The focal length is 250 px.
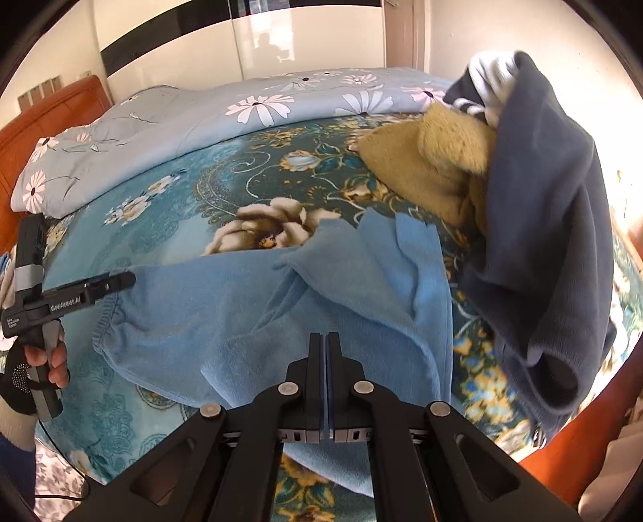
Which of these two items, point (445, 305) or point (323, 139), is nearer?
point (445, 305)

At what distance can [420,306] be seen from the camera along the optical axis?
0.17 meters

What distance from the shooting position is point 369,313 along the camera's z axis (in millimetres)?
155

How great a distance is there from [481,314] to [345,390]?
0.520 ft

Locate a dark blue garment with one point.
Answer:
(547, 241)

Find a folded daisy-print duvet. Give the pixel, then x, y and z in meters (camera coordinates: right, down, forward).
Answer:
(201, 121), at (-0.310, -0.406, 0.498)

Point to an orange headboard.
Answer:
(48, 117)

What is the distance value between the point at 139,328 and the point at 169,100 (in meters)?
1.36

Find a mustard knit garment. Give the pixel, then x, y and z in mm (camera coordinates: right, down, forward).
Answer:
(426, 169), at (124, -125, 251)

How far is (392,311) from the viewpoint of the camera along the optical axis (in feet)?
0.51

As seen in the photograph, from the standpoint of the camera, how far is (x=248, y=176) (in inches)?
14.24

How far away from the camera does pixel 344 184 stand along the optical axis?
0.31 m

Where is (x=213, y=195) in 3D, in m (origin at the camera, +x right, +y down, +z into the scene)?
(-0.166, -0.126, 0.345)

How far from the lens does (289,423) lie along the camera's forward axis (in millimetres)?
68

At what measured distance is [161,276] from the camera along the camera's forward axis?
216 millimetres

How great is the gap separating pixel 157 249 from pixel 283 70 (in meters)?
1.58

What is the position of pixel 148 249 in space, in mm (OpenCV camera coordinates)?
(-249, -39, 293)

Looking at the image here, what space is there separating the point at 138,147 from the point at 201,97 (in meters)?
0.59

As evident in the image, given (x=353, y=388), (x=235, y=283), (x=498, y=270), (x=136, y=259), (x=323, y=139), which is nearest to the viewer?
(x=353, y=388)

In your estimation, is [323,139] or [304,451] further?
[323,139]

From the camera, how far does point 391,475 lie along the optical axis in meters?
0.04
